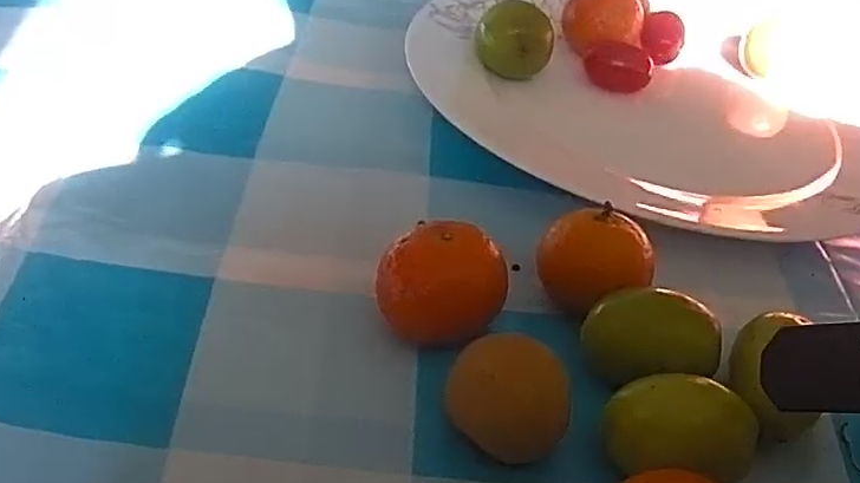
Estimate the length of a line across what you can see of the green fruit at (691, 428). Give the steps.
Real span: about 3.6 cm
Opposite edges: (603, 421), (757, 434)
Span in pixels = sqrt((757 - 603)^2 + (434 - 421)^2) = 155 px
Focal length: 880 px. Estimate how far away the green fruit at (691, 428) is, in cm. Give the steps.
Depth = focal length * real span / span in pixels = 880 * 3.6 / 155 = 20.4 cm
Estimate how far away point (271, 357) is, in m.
0.21
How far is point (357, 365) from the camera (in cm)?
21.7
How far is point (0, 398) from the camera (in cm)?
18.9
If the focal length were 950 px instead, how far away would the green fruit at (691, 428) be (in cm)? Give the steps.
Depth = focal length * real span / span in pixels = 950 * 3.6 / 155 = 22.1 cm
